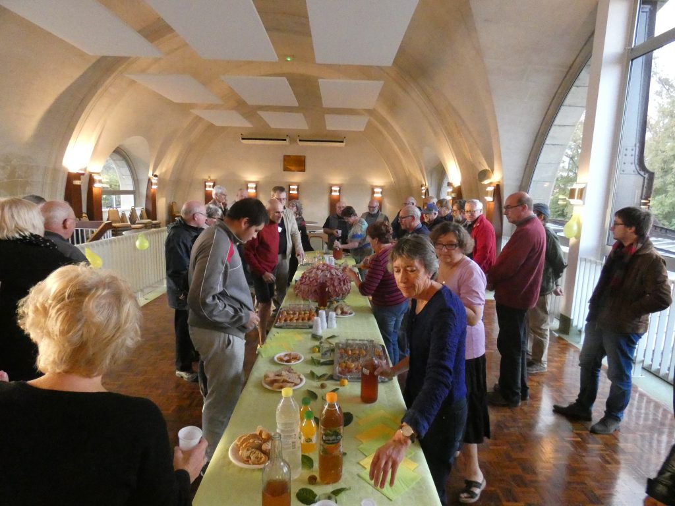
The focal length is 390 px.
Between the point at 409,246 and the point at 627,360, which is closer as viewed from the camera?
the point at 409,246

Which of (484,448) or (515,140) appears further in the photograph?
(515,140)

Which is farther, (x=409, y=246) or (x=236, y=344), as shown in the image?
(x=236, y=344)

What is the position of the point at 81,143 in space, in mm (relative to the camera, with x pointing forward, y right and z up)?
(8977, -5890, 2524)

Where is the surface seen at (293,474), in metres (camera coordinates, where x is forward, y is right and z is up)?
(1.43, -0.16, -0.81)

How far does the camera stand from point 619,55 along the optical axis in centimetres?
493

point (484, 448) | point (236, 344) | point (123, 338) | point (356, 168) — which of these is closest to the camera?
point (123, 338)

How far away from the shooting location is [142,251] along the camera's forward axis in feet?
23.5

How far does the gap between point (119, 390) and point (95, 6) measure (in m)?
4.38

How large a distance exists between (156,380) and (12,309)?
209 cm

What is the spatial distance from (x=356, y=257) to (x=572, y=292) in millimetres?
3050

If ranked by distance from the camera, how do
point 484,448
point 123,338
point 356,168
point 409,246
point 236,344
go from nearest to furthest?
point 123,338
point 409,246
point 236,344
point 484,448
point 356,168

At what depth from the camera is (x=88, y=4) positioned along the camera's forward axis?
4.55 meters

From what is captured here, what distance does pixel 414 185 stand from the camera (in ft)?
46.9

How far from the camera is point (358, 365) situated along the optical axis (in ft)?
7.16

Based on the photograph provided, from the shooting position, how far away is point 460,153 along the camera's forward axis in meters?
9.24

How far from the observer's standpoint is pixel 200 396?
364 cm

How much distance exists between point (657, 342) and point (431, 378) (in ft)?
13.1

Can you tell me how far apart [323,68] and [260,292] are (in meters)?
8.21

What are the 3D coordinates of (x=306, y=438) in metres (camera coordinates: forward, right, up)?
(1.57, -0.12, -0.75)

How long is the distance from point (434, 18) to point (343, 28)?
7.37 feet

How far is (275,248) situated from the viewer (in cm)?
458

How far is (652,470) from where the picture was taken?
9.10 feet
